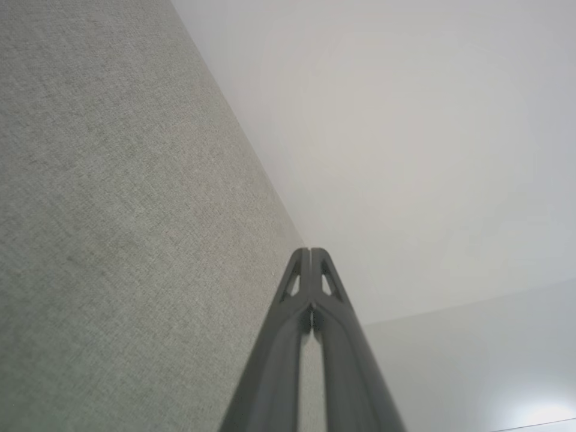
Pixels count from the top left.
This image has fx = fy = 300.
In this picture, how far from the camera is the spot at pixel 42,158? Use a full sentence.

The depth of the spot at pixel 42,158 is 0.159 m.

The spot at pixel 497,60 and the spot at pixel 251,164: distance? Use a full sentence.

Taking depth into account, the spot at pixel 497,60 and the spot at pixel 251,164 are 0.425 m apart.

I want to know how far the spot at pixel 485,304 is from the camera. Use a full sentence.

The distance between the camera and the spot at pixel 485,304 comes out to 0.749 m.

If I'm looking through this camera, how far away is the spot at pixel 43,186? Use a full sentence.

The distance between the camera and the spot at pixel 43,186 comes out to 0.156 m.

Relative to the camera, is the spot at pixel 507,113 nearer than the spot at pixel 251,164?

No.

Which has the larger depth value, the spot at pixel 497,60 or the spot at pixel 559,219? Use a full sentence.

Of the pair the spot at pixel 497,60 and the spot at pixel 559,219, the one farther out is the spot at pixel 559,219.

